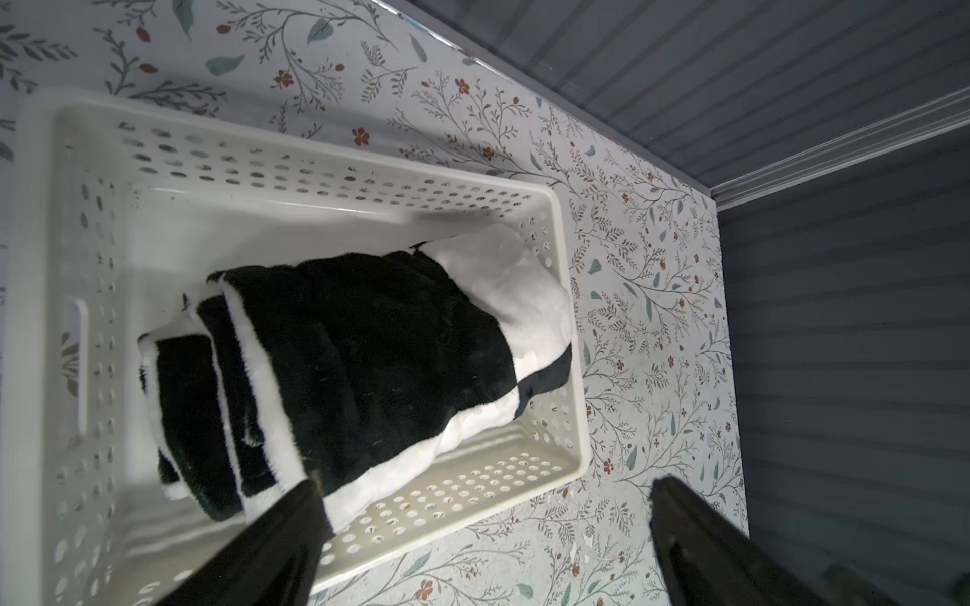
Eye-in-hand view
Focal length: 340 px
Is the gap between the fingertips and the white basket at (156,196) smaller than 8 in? No
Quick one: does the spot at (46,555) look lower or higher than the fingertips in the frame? Lower
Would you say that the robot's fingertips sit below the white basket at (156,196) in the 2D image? Yes
